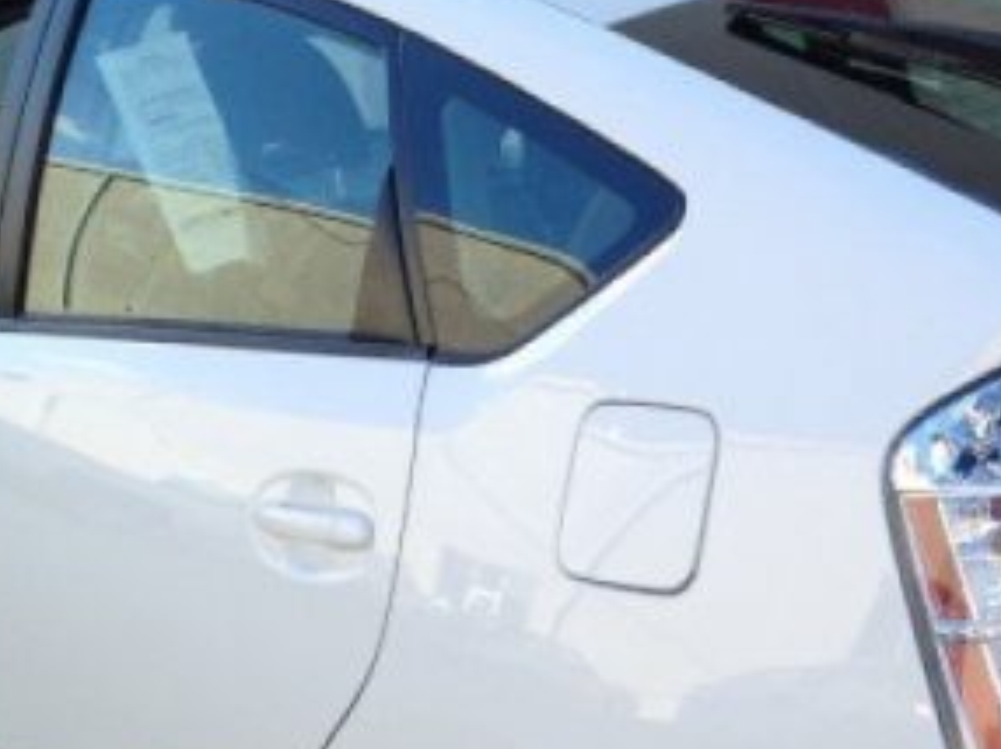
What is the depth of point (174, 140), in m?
3.461
